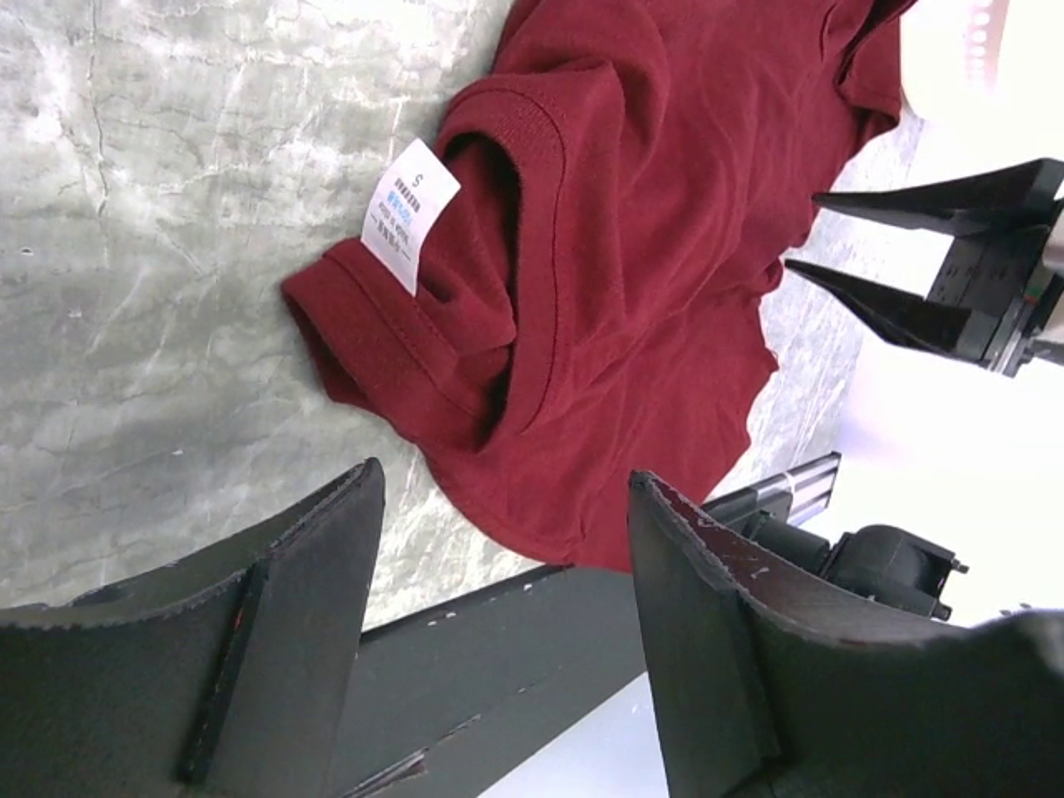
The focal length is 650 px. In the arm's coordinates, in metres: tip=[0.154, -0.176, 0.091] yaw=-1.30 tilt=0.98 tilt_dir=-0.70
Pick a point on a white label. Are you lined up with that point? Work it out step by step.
White label: at (408, 216)
Where the gripper would land if lowered vertically: (299, 393)
Gap right in the picture ≈ 0.015 m
Gap up in the picture ≈ 0.054 m
Picture right, in the arm's axes = (cos(yaw), sin(yaw)) = (cos(-1.30), sin(-1.30)) = (0.267, -0.964)
Picture up, in the arm's axes = (-sin(yaw), cos(yaw)) = (0.964, 0.267)
Move = gap right * picture right + gap up * picture up = 0.015 * (0.267, -0.964) + 0.054 * (0.964, 0.267) = (0.056, 0.000) m
Goal = tip + move = (0.154, -0.176) + (0.056, 0.000) = (0.210, -0.176) m
Distance to move = sqrt(0.056^2 + 0.000^2) = 0.056 m
Lined up (within 0.02 m)? 0.056 >= 0.02, so no
